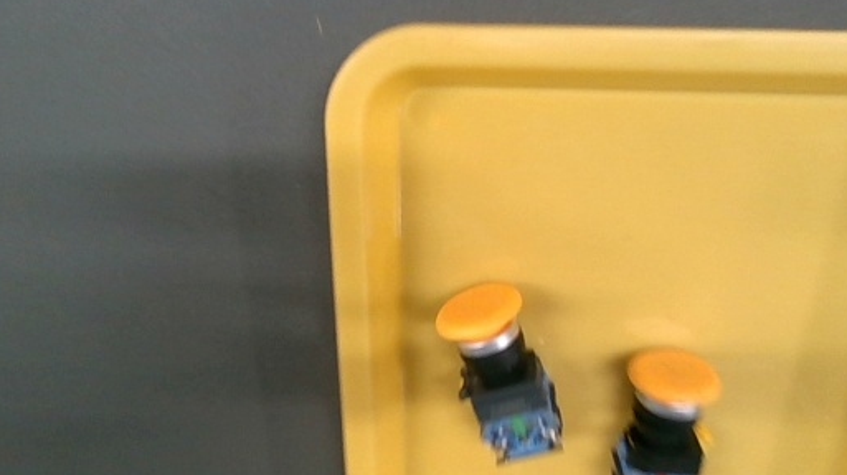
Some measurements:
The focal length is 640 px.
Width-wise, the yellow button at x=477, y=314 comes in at 1.5 in.
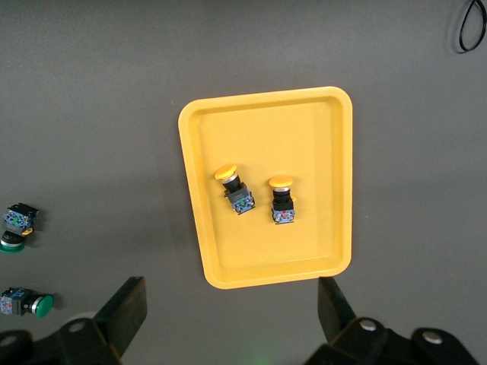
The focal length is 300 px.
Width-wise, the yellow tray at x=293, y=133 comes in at 10.5 in.
